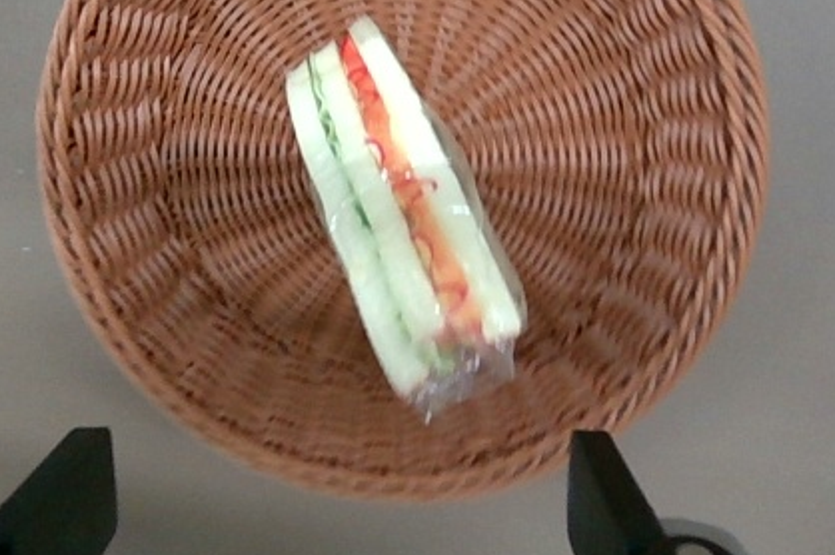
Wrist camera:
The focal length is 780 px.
Depth-wise, along the approach, the basket located at (160, 4) lies in front of the fingers by 0.18 m.
The lateral offset of the basket located at (160, 4) from the gripper fingertips is 0.09 m left.
